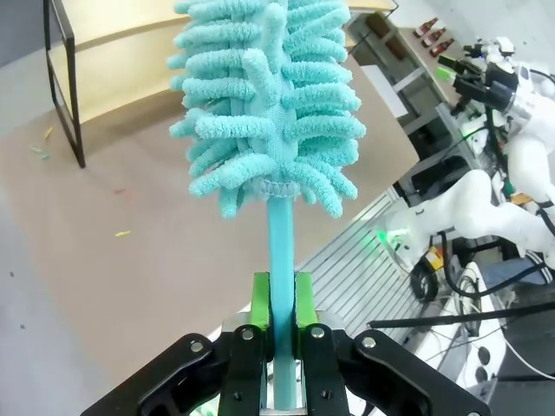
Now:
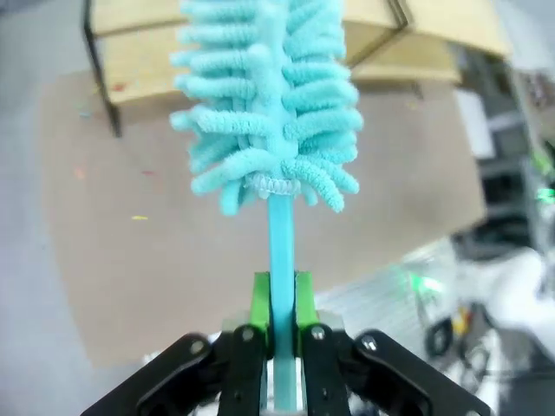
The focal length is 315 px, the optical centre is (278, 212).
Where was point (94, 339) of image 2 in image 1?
[111, 368]
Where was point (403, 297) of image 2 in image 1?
[376, 253]
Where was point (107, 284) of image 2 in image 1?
[109, 307]
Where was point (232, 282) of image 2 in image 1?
[224, 270]
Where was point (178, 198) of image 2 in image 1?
[151, 207]
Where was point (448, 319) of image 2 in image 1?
[424, 258]
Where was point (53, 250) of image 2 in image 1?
[46, 291]
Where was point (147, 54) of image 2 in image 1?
[100, 77]
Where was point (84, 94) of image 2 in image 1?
[40, 137]
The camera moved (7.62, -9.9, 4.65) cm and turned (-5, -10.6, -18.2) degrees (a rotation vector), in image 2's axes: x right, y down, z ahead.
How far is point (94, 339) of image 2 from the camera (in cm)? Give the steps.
Same point in image 1: (111, 368)
Lens distortion: too large to triangulate
Depth by eye ≈ 51.2 cm
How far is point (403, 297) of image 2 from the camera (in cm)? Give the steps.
Same point in image 1: (376, 253)
Lens distortion: too large to triangulate
Depth by eye ≈ 95.3 cm
